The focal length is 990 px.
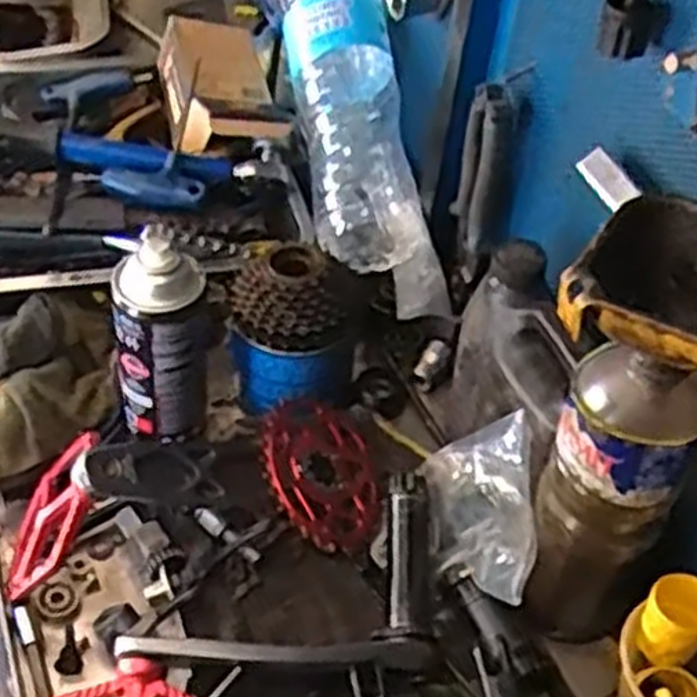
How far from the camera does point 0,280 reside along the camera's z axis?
77.0 cm

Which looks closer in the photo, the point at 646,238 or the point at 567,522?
the point at 646,238

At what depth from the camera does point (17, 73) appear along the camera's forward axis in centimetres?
95.9

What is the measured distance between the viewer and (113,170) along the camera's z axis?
2.737ft

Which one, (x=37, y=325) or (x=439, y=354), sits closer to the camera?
(x=37, y=325)

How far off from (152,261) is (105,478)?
147 millimetres

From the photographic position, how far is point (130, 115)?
3.125ft

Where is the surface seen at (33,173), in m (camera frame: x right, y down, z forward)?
(-0.271, -0.149, 0.846)

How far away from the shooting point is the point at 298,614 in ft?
2.247

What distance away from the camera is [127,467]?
24.65 inches

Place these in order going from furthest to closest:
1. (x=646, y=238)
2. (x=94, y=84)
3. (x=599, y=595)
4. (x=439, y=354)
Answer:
(x=94, y=84) → (x=439, y=354) → (x=599, y=595) → (x=646, y=238)

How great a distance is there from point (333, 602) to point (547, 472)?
18.4cm

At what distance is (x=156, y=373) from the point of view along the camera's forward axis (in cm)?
69.9

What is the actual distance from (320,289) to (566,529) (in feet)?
0.812

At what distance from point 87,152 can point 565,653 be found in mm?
553

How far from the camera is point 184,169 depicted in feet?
2.759

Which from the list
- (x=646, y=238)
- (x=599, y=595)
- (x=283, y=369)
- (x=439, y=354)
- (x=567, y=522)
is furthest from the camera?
(x=439, y=354)

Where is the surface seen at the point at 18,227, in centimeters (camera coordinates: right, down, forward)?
(-26.6, -9.7, 78.8)

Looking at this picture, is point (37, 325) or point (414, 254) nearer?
point (37, 325)

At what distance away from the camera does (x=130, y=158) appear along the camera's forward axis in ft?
2.767

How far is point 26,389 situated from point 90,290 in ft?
0.357

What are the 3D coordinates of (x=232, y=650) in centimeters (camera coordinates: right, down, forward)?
(-7.1, 18.6, 59.1)

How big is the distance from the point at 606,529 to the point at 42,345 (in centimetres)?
42.3
